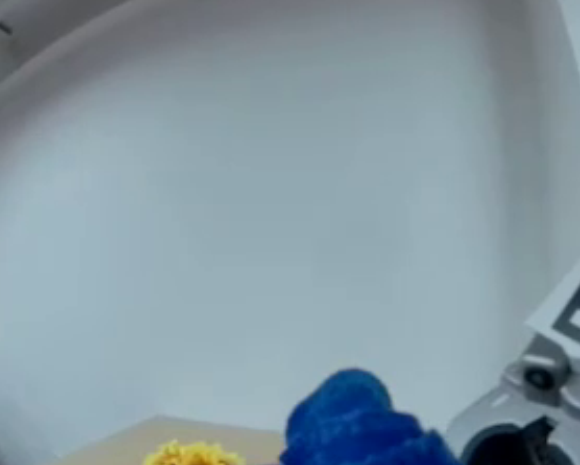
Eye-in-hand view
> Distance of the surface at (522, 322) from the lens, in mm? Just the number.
670
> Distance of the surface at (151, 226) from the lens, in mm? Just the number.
1139
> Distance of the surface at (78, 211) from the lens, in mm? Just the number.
1303
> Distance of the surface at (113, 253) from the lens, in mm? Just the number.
1187
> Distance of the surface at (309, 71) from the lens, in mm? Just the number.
1040
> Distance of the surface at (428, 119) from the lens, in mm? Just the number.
880
